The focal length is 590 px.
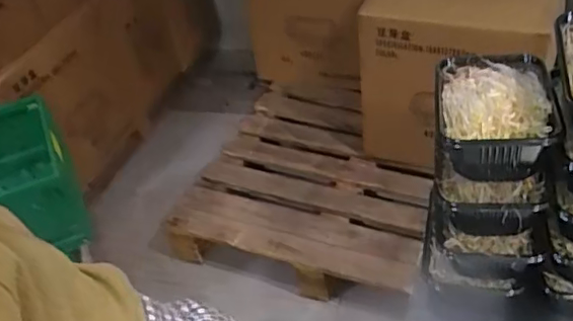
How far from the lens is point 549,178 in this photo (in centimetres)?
58.1

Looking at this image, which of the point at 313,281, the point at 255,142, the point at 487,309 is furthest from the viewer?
the point at 255,142

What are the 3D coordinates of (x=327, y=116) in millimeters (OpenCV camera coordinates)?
(164, -173, 2327)

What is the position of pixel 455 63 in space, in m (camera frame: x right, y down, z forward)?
(0.201, -0.115, 0.679)

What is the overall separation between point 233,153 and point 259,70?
0.61 m

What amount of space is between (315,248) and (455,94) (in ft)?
3.49

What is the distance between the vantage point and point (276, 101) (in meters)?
2.28

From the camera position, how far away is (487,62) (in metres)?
0.67

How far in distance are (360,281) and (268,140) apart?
0.75 metres

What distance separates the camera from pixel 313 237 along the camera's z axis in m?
1.68

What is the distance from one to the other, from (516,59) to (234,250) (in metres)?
1.21

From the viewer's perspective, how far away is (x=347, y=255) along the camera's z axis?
158.7 cm

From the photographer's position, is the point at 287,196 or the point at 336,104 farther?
the point at 336,104

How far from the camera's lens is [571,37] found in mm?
585

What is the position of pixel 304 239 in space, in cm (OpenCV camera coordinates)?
(5.5, 22.8, 168.6)

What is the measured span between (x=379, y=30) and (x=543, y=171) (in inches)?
42.33

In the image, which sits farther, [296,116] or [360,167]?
[296,116]

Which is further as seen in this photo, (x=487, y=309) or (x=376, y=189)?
(x=376, y=189)

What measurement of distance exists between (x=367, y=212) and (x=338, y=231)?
0.504ft

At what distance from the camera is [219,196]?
6.338ft

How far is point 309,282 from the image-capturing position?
166.1 cm

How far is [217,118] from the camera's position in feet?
8.68

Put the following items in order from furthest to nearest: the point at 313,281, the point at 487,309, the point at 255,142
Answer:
the point at 255,142
the point at 313,281
the point at 487,309
